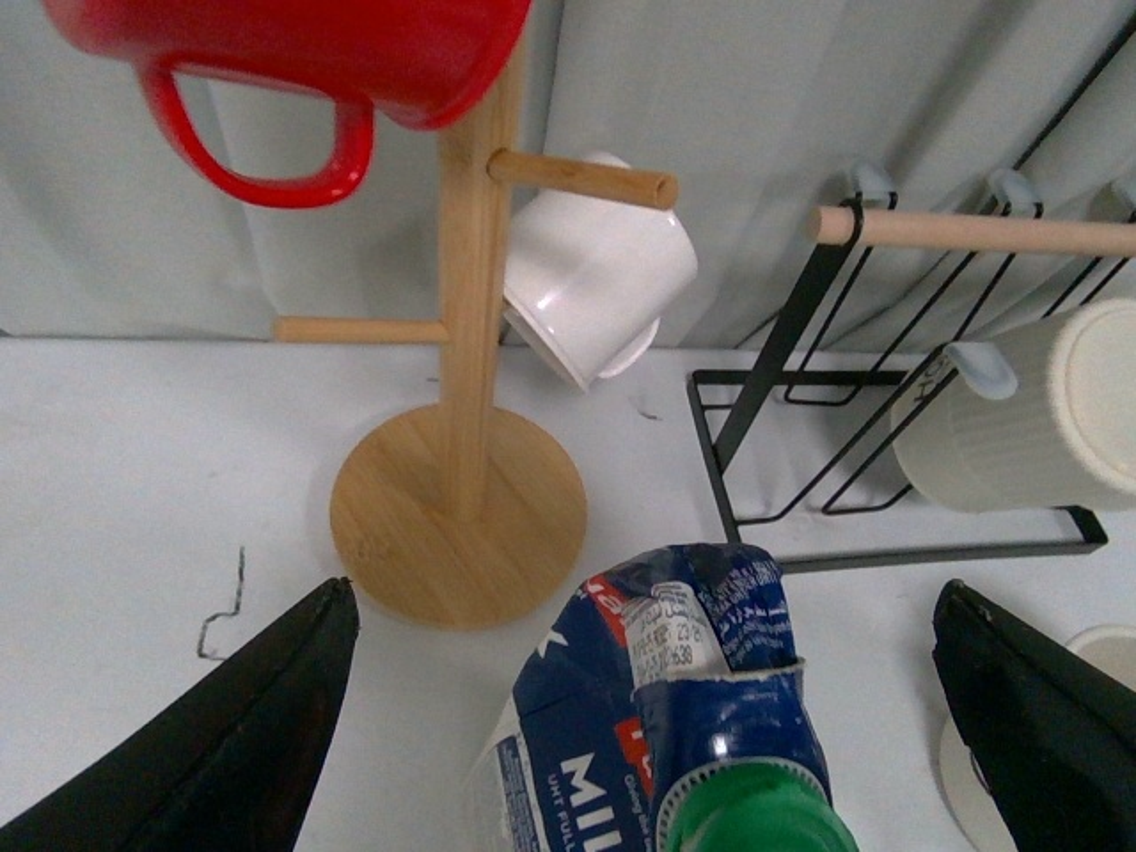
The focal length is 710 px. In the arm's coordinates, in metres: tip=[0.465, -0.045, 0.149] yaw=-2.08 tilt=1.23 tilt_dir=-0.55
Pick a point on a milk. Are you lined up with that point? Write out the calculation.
Milk: at (702, 694)
Going straight down, the gripper lands at: (528, 795)
Error right in the image ≈ 0.018 m
Error up in the image ≈ -0.006 m (as if seen from straight overhead; perspective puts the point's pixel above the landing spot)
Image right, in the arm's axes = (cos(yaw), sin(yaw)) = (cos(-2.08), sin(-2.08)) = (-0.487, -0.873)
Image up, in the arm's axes = (-sin(yaw), cos(yaw)) = (0.873, -0.487)
Move = error right × image right + error up × image up = 0.018 × (-0.487, -0.873) + (-0.006) × (0.873, -0.487) = (-0.014, -0.013) m
Goal = tip + move = (0.465, -0.045) + (-0.014, -0.013) = (0.451, -0.058) m
Length of the move = √((-0.014)² + (-0.013)²) = 0.019 m
Lined up (within 0.02 m)? 0.019 < 0.02, so yes
